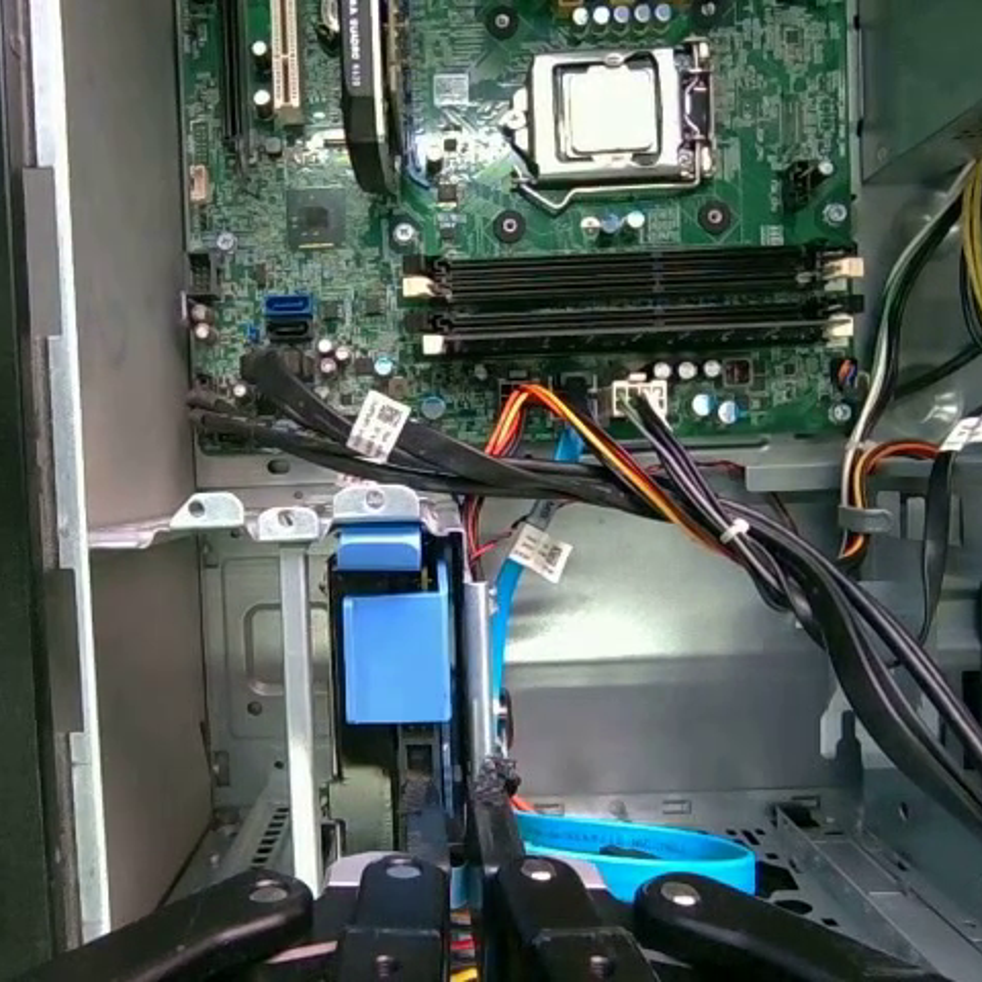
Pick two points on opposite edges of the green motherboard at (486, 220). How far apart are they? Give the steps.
Physical size ~ 24.3 cm
Edge pixels: (187, 220), (847, 220)
Size in the image = 847 - 187 = 660 px
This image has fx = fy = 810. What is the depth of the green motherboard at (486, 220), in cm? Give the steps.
Distance from the camera = focal length * physical size / size in the image = 810 * 24.3 / 660 = 29.8 cm
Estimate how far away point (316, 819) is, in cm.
17.0
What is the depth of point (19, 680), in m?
0.15
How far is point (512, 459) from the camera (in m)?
0.25
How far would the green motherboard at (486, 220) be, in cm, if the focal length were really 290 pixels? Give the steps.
Distance from the camera = focal length * physical size / size in the image = 290 * 24.3 / 660 = 10.7 cm
